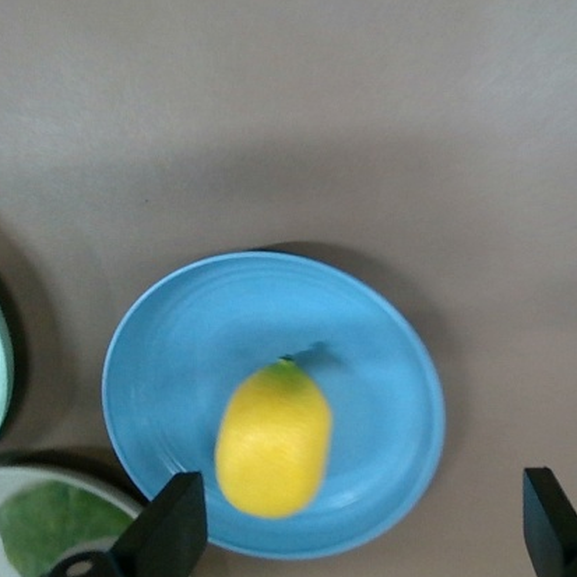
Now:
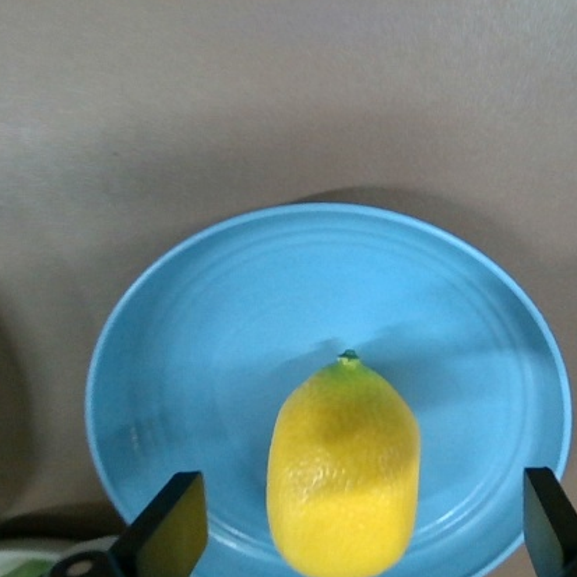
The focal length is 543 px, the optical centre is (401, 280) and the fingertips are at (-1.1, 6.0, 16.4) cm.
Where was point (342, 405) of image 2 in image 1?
[275, 393]
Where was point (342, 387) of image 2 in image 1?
[278, 380]
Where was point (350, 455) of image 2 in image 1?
[275, 427]
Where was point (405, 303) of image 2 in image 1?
[333, 326]
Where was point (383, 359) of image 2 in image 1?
[315, 365]
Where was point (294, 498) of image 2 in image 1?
[234, 451]
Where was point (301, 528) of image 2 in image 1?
[236, 472]
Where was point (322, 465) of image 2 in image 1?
[255, 432]
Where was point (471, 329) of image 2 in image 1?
[377, 350]
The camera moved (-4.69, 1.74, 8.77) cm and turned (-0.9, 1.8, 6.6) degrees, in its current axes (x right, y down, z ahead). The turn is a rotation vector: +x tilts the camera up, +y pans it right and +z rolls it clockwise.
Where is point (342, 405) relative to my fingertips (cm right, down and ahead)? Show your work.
Same point in image 1: (275, 393)
Lens distortion: small
With the camera's turn undone = (275, 393) rotated by (0.9, -1.8, -6.6) degrees = (271, 400)
Parallax in x = 271 - 342 = -71 px
Pixels from centre = 271 - 401 = -130 px
Depth = (focal length * move right - pixels from centre * move ahead) / parallax = (543 * (-4.69) - (-130) * 8.77) / (-71) = (-2546.67 - (-1140.1)) / (-71) = -1406.57 / (-71) = 19.8 cm
Right of the camera = (x - centre x) * depth / focal length = (342 - 401) * 19.8 / 543 = -2.2 cm
Down from the camera = (y - centre y) * depth / focal length = (405 - 280) * 19.8 / 543 = 4.6 cm
From the fingertips = (right, down, depth) - fingertips = (-2.2, 4.6, 19.8) - (-1.1, 6.0, 16.4) = (-1.1, -1.4, 3.4) cm
Between the fingers? no
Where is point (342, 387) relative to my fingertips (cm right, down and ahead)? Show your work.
Same point in image 1: (278, 380)
Lens distortion: small
With the camera's turn undone = (278, 380) rotated by (0.9, -1.8, -6.6) degrees = (272, 386)
Parallax in x = 272 - 342 = -70 px
Pixels from centre = 272 - 401 = -129 px
Depth = (focal length * move right - pixels from centre * move ahead) / parallax = (543 * (-4.69) - (-129) * 8.77) / (-70) = (-2546.67 - (-1131.33)) / (-70) = -1415.34 / (-70) = 20.2 cm
Right of the camera = (x - centre x) * depth / focal length = (342 - 401) * 20.2 / 543 = -2.2 cm
Down from the camera = (y - centre y) * depth / focal length = (387 - 280) * 20.2 / 543 = 4.0 cm
From the fingertips = (right, down, depth) - fingertips = (-2.2, 4.0, 20.2) - (-1.1, 6.0, 16.4) = (-1.1, -2.0, 3.8) cm
Between the fingers? no
